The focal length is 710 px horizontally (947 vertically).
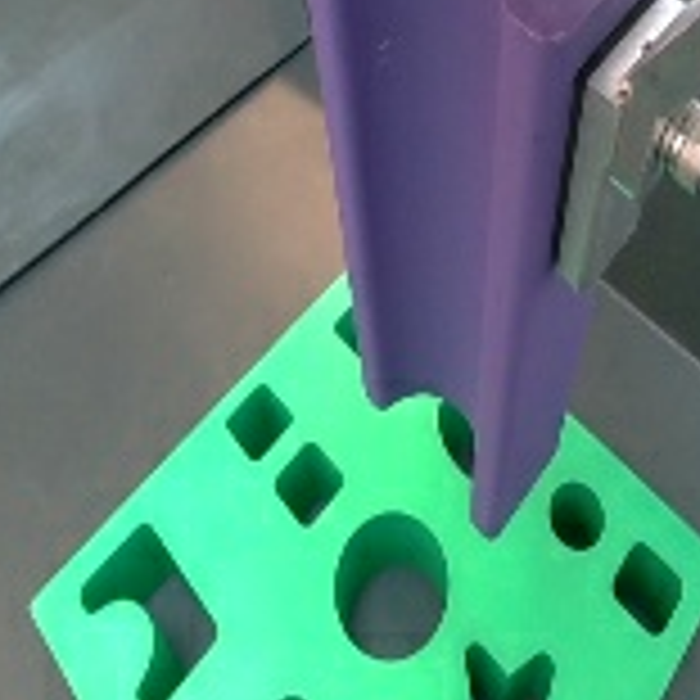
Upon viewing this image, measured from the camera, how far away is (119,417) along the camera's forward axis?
435 mm

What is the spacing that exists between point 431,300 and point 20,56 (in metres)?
0.41

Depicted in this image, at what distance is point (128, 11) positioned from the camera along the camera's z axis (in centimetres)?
51.5

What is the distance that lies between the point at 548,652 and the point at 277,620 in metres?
0.12

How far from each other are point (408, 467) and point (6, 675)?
0.21m

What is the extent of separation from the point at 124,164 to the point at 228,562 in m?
0.27

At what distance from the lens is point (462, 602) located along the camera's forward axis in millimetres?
314

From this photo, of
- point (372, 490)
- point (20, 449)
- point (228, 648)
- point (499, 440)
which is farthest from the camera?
point (20, 449)

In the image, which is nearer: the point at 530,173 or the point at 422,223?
the point at 530,173

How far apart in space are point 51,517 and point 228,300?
136 millimetres

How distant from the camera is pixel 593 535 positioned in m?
0.34

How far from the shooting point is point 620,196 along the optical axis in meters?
0.12

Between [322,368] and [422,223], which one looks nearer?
[422,223]

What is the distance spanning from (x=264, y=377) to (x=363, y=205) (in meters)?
0.21

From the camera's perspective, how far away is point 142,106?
52.1 centimetres

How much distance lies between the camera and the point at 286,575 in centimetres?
32.9

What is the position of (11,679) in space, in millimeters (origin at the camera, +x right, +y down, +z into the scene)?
(-165, 121, 376)

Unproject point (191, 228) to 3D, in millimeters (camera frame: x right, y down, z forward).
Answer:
(-108, -64, 497)

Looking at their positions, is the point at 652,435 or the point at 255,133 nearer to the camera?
the point at 652,435

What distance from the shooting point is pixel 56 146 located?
49.9 centimetres

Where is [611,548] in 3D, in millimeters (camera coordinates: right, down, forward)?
(119, 68, 315)

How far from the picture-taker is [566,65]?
9.8 cm

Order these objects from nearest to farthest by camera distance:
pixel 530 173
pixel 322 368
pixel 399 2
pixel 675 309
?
pixel 530 173
pixel 399 2
pixel 322 368
pixel 675 309
